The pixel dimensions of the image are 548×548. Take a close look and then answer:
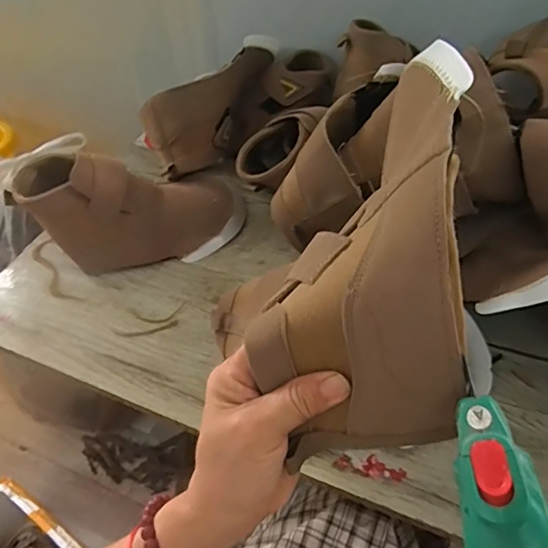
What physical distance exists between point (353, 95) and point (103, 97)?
1.22 meters

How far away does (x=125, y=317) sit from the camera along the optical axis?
61.7 cm

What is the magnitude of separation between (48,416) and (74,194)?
568 millimetres

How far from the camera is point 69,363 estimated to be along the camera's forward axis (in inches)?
22.60

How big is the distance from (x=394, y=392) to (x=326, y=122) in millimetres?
355

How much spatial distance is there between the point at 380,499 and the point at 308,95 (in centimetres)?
57.0

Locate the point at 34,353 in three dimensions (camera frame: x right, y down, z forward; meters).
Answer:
(-0.274, 0.091, 0.586)

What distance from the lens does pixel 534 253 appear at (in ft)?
1.74

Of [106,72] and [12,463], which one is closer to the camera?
[12,463]

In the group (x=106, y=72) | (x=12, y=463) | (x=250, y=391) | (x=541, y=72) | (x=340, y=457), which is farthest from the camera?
(x=106, y=72)

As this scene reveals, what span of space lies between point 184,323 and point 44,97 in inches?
51.82

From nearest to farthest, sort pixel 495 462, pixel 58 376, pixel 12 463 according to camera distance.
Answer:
pixel 495 462 → pixel 58 376 → pixel 12 463

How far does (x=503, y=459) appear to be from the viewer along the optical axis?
8.31 inches

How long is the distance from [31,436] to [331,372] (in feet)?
3.45

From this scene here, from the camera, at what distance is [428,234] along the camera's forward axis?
9.50 inches

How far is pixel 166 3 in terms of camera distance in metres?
0.97

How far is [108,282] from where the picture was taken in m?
0.65

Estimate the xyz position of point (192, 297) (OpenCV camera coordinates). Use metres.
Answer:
(-0.101, 0.029, 0.634)

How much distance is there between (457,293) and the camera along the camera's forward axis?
9.28 inches

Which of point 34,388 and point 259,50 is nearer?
point 259,50

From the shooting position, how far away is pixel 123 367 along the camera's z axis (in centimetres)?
56.9

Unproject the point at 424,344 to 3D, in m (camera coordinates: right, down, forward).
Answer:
(0.070, 0.033, 0.239)

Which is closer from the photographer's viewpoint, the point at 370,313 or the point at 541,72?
the point at 370,313
